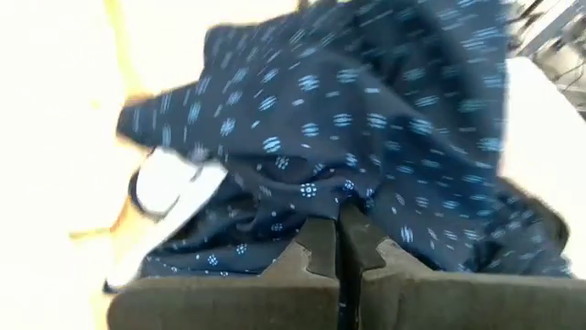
> Depth difference? point (134, 14) vs. point (6, 49). Answer in a sentence.
The depth of point (134, 14) minus the depth of point (6, 49) comes out to 9 centimeters.
> How far is point (560, 170) from point (9, 308)? Answer in a sentence.
The Euclidean distance from point (560, 170) to point (9, 308) measures 53 centimeters.
> i need the depth for point (330, 215)
Answer in a sentence.
The z-distance from the camera to point (330, 215) is 9 centimeters.
> Give me the range from the camera to point (9, 308). Answer in a sentence.
Point (9, 308) appears at a camera distance of 28 centimeters.
> What depth would a depth sensor at the camera report for point (560, 170)? Answer in a sentence.
The distance from the camera to point (560, 170) is 28 centimeters.
> is the camera less than 150 centimeters away from point (559, 29)
Return a boolean.
False
> What is the depth value of point (110, 119)? Answer in a sentence.
The camera sees point (110, 119) at a depth of 40 centimeters.
> How far apart, point to point, are point (110, 119) and point (559, 29)? Answer in a sentence.
The distance of point (110, 119) from point (559, 29) is about 319 centimeters.
